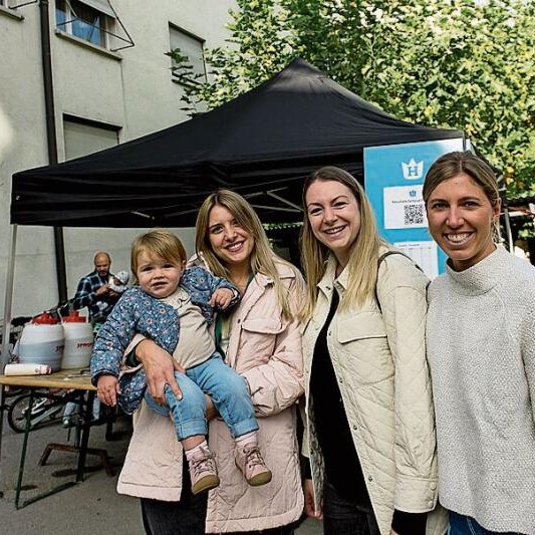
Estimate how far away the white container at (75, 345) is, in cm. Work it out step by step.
Endpoints: (77, 321), (77, 369)
Real size ≈ 37.3 cm
Size in the image = 369 - 321 = 48 px
Focal length ≈ 560 px
Depth = focal length · real size / size in the image = 560 · 37.3 / 48 = 435.2 cm
